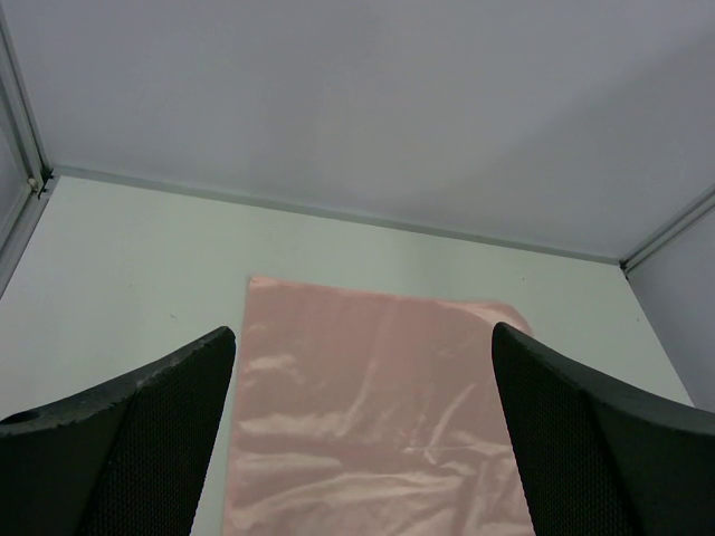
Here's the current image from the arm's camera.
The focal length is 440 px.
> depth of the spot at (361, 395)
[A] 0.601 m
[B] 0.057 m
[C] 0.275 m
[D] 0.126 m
A
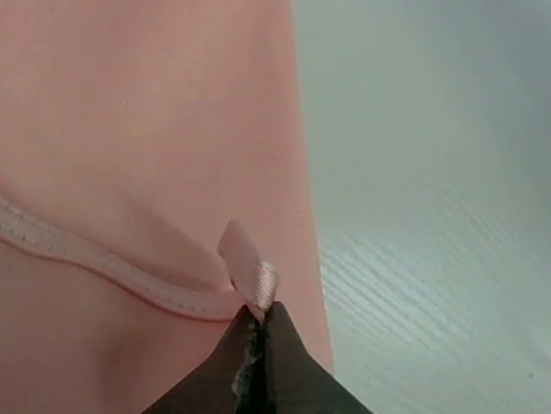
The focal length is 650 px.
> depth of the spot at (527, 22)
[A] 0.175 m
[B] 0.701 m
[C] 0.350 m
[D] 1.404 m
C
